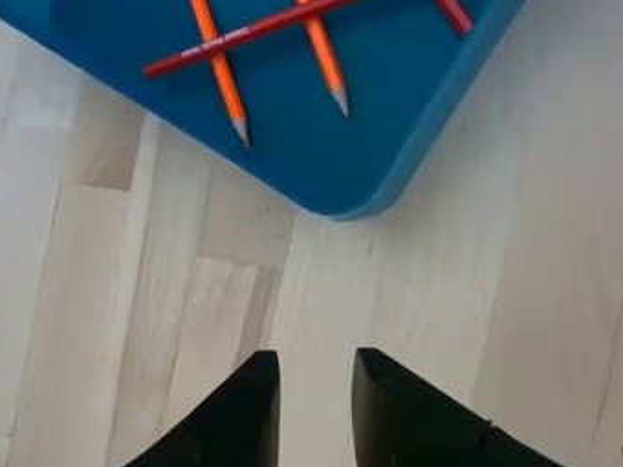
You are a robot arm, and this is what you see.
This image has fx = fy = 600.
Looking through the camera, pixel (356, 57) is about 28.4 centimeters away.
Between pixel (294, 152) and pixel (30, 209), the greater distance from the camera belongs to pixel (30, 209).
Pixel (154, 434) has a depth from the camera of 29.3 centimeters.
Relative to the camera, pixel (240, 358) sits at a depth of 28.5 centimeters.
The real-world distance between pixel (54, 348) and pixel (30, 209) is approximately 8.2 centimeters.
